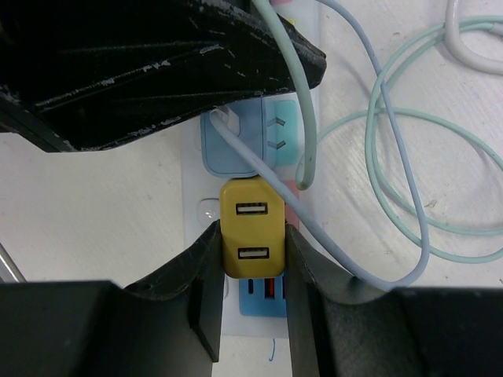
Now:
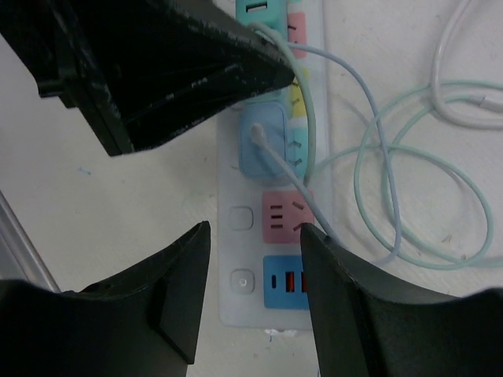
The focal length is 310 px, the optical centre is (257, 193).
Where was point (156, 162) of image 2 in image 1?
hidden
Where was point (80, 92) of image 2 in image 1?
moved
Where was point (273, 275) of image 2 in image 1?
moved
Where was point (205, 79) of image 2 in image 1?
moved
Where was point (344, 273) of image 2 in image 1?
on the gripper
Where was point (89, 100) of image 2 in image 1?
moved
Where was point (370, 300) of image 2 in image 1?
on the gripper
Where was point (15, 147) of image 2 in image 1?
out of view
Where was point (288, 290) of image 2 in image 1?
moved
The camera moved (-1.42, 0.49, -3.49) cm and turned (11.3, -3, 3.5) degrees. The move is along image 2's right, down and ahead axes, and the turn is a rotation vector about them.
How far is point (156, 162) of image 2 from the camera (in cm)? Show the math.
In image 1: hidden, so can't triangulate
Depth ≈ 26.0 cm
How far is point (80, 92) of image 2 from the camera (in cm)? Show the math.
In image 1: it moved, so can't triangulate
Depth ≈ 8.5 cm
